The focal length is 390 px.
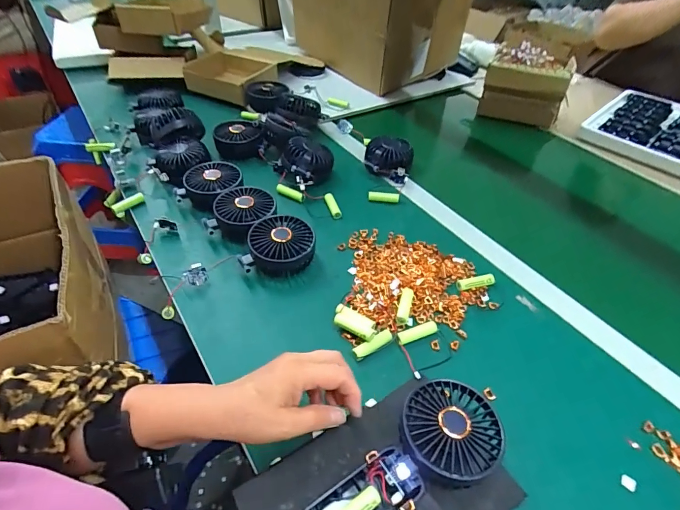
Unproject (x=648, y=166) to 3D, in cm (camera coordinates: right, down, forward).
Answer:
(61.9, -17.7, 78.3)

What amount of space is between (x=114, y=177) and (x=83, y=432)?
0.452m

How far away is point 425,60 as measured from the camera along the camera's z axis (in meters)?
0.935

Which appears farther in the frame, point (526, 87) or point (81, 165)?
point (81, 165)

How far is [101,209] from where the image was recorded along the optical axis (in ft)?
4.777

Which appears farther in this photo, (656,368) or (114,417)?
(656,368)

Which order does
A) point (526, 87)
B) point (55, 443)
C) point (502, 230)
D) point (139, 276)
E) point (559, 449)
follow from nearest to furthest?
point (55, 443) < point (559, 449) < point (526, 87) < point (502, 230) < point (139, 276)

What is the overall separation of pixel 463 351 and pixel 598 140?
2.157 feet

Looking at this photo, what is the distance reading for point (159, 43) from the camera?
828 mm

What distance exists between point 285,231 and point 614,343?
0.430 metres

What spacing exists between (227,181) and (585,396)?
53.4 centimetres

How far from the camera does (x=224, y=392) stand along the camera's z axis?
0.317 metres

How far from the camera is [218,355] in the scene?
44.8 centimetres

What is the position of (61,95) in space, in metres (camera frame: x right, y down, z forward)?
(-1.153, -0.661, 1.614)

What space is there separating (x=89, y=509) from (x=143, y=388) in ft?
0.351

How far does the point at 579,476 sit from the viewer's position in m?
0.365

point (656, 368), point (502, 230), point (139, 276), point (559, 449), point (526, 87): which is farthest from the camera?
point (139, 276)

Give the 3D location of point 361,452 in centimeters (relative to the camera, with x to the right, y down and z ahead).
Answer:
(1.9, 17.2, 33.9)

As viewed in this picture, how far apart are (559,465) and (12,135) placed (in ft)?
5.805

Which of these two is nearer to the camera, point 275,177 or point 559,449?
point 559,449

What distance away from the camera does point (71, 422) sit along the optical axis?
29.3 centimetres

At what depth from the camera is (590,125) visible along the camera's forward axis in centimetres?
82.6

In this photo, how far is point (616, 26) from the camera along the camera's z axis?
1.038 meters
